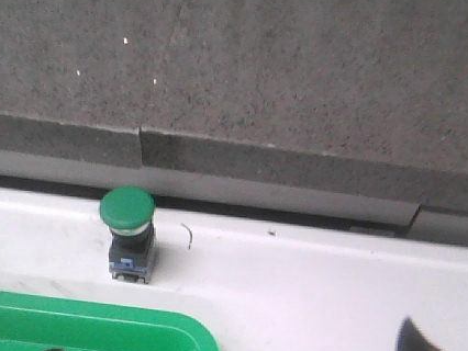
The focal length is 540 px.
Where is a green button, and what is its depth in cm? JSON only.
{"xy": [126, 207], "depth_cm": 37.2}
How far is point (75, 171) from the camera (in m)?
0.456
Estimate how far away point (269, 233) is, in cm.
46.2
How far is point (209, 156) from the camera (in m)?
0.407
